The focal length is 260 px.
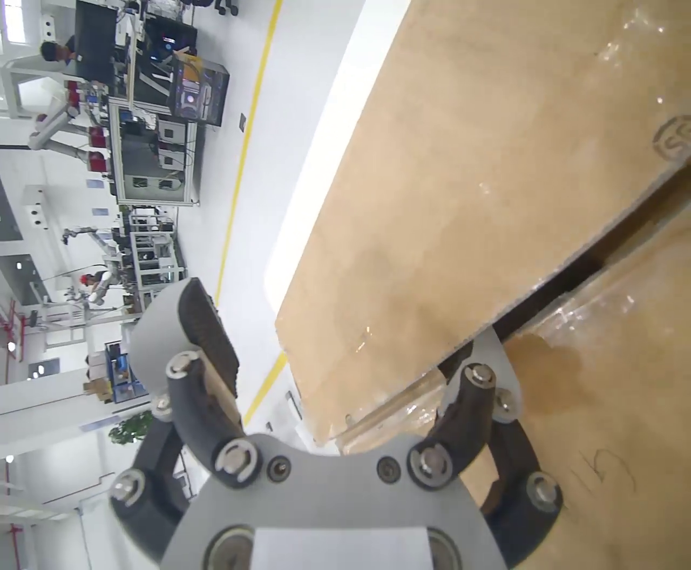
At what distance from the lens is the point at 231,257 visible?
2656 mm

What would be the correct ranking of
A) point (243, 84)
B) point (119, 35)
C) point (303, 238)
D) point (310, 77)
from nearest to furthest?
point (303, 238) → point (310, 77) → point (243, 84) → point (119, 35)

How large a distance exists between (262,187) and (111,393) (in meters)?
5.27

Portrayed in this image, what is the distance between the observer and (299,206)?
1.598 feet

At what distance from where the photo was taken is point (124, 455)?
5175mm

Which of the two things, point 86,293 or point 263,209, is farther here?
point 86,293

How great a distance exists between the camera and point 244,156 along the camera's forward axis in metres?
2.10

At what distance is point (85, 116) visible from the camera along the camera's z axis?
2.78 meters

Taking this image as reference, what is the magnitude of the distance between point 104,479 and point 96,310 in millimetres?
3763

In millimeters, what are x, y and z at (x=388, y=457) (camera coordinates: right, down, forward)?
(13, 43, 63)

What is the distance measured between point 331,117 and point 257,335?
2233mm

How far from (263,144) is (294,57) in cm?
57.8

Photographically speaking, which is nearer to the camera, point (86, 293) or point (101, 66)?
point (101, 66)

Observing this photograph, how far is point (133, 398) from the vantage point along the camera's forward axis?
4.75 m

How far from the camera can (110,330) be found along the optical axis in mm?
4749

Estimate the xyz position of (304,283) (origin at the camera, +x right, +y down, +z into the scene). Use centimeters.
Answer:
(-2.5, -0.3, 20.1)

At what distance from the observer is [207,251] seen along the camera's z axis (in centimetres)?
326.1

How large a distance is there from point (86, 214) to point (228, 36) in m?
4.66

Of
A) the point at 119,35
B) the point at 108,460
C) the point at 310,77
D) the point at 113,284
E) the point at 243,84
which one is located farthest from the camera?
the point at 108,460

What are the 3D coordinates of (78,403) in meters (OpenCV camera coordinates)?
(-4.772, 2.147, 4.414)

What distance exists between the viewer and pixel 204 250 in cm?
336.2

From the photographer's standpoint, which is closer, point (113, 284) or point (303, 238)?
point (303, 238)

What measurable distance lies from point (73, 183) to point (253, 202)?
4971mm
